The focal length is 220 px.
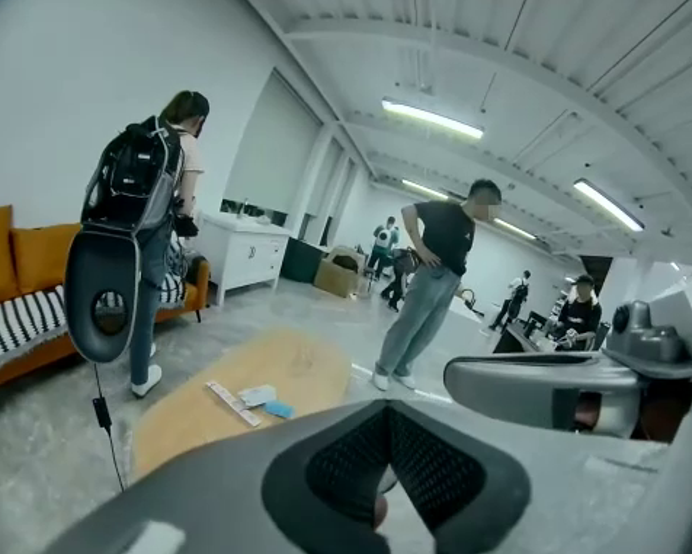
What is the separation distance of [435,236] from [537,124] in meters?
1.89

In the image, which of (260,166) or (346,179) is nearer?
(260,166)

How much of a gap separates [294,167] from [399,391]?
3.33m

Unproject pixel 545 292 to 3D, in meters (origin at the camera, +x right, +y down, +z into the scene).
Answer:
(4.570, 0.310, 3.798)

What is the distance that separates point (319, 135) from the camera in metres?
3.37

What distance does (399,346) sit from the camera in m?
1.56

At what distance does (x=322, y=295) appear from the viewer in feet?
10.53

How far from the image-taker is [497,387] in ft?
0.27

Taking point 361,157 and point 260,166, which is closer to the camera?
point 260,166

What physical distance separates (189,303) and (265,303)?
0.97m

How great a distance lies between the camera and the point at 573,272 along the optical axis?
351.0 centimetres

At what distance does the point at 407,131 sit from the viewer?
2942 mm

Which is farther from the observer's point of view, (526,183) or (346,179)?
(346,179)

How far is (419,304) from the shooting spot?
1.43m

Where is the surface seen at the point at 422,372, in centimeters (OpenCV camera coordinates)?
(73.2, 95.1, 194.8)

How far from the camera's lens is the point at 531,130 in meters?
1.65

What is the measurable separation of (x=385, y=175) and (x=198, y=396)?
16.745ft

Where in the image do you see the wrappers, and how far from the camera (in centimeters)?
[249, 399], 65.2 centimeters
